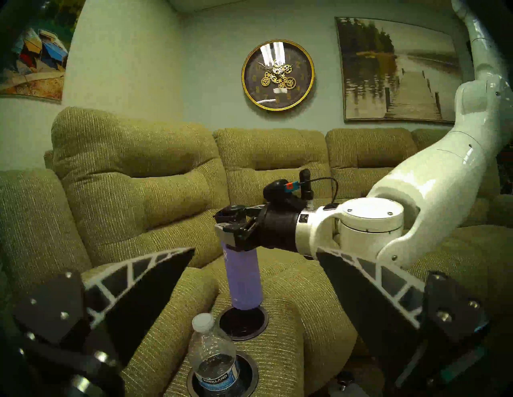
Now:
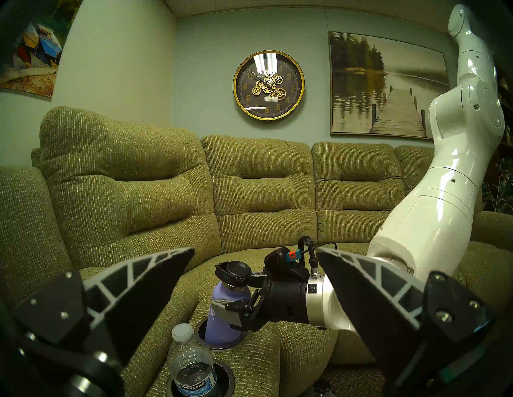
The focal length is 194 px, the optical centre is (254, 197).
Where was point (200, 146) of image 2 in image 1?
[212, 140]
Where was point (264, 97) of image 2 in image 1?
[273, 87]
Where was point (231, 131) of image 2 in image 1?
[242, 124]
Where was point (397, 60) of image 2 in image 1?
[407, 43]
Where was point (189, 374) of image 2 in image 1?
[211, 366]
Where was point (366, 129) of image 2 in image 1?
[381, 114]
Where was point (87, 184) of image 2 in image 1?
[103, 181]
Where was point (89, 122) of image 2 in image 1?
[101, 121]
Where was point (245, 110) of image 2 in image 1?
[256, 102]
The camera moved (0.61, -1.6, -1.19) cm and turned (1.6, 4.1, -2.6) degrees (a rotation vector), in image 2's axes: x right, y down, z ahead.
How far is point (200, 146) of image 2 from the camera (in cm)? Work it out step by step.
Match in image 1: (212, 140)
Lens distortion: small
With the camera's turn undone = (212, 140) rotated by (-1.6, -4.1, 2.6) degrees = (200, 143)
Parallax in y = 143 − 146 = -3 px, too small to triangulate
Depth ≈ 105.8 cm
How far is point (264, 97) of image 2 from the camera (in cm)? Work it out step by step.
Match in image 1: (273, 87)
Lens distortion: small
With the camera's turn undone = (273, 87) rotated by (-1.6, -4.1, 2.6) degrees = (264, 95)
Parallax in y = 95 − 97 = -2 px, too small to triangulate
Depth ≈ 160.8 cm
